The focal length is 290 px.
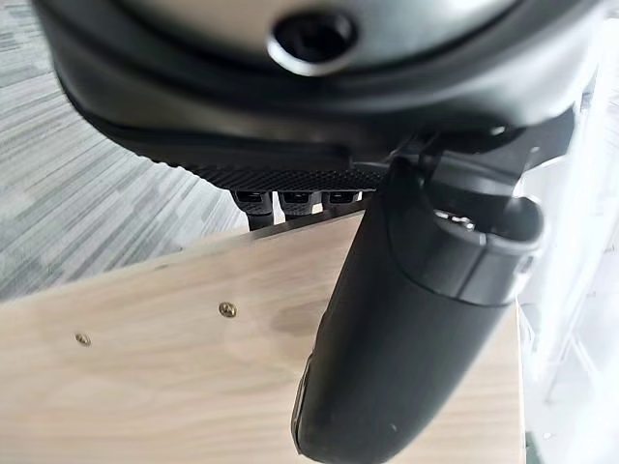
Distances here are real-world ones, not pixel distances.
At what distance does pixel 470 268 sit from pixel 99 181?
1030mm

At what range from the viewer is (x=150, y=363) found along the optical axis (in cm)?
13.8

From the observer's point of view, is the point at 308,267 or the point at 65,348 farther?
the point at 65,348

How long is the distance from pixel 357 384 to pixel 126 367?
0.433ft

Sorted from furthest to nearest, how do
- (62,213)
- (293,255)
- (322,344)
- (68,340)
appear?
(62,213)
(68,340)
(293,255)
(322,344)

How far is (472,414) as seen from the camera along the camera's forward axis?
12.9 cm

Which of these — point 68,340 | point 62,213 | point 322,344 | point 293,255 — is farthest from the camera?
point 62,213

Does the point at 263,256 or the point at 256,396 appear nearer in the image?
the point at 263,256

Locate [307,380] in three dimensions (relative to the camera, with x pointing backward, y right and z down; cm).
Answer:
(-7.9, -0.4, 3.7)

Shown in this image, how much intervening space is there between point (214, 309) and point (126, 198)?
965 millimetres

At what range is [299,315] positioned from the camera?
12.0 centimetres

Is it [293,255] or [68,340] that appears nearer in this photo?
[293,255]

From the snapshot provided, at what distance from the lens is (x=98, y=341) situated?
13.8 cm

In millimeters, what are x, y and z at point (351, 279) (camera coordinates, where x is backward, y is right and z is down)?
(-63, 6, 8)

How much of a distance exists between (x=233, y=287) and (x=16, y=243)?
2.617 ft

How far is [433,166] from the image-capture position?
0.169 feet

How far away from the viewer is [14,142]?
0.66 meters

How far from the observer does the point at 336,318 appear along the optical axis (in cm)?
6.7

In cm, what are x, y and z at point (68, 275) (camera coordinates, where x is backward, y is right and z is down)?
(-69.9, -60.5, 7.8)

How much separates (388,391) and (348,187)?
0.178 feet

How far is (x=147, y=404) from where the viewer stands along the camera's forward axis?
15.1 centimetres

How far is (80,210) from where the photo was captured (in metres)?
0.76

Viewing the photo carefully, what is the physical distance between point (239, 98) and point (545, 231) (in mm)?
60
